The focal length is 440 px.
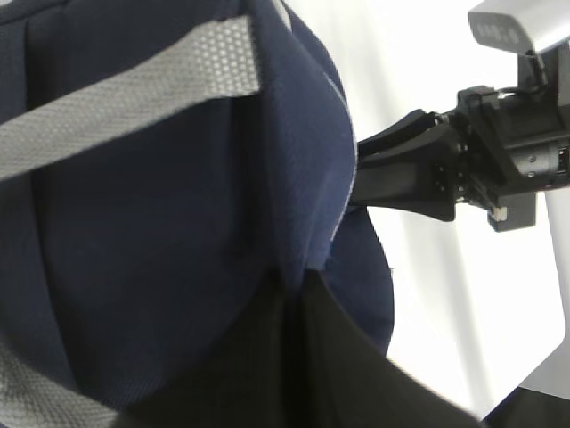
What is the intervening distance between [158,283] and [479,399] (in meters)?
0.505

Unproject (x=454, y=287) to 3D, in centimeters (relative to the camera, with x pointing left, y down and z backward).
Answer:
(-19.4, 10.1, -50.5)

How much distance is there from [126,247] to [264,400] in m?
0.084

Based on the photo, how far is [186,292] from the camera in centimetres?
13.3

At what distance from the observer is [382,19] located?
472mm

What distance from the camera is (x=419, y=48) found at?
0.507 m

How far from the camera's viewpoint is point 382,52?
0.467m

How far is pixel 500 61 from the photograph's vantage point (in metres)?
0.618

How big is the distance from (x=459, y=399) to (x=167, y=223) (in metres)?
0.473

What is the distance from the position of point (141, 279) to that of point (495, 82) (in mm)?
605

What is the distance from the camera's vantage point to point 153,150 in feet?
0.418

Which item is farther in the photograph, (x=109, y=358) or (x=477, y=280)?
(x=477, y=280)

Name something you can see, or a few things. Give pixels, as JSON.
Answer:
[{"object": "grey strap handle", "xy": [133, 99]}]

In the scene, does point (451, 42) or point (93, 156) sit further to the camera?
point (451, 42)

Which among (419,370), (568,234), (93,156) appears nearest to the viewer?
(93,156)

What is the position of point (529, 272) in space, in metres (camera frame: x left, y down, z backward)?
(-0.337, 0.100, -0.609)

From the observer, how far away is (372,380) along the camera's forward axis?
0.069m

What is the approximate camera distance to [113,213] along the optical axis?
13.0 centimetres
